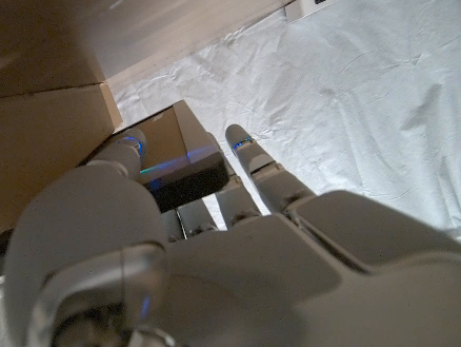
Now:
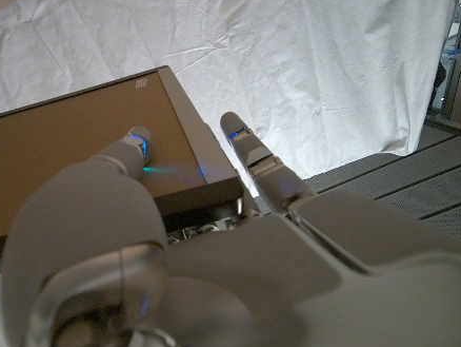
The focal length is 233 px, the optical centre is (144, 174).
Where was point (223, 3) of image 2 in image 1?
[267, 105]
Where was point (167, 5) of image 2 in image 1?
[220, 106]
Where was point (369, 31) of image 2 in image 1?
[405, 128]
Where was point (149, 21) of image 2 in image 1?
[204, 117]
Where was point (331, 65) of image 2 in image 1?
[370, 156]
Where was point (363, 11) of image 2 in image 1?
[397, 113]
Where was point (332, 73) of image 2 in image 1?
[372, 163]
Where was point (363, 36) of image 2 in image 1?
[399, 132]
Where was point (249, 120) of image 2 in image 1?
hidden
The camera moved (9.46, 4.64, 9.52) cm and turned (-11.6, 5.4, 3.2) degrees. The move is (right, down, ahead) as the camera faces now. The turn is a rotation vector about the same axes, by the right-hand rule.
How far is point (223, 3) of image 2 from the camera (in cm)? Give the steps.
In image 1: (267, 105)
Lens distortion: small, but non-square pixels can throw off triangulation
Depth by eye ~ 60.0 cm
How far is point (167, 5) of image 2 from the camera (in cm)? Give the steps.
In image 1: (220, 106)
Lens distortion: small, but non-square pixels can throw off triangulation
Depth by eye ~ 59.9 cm
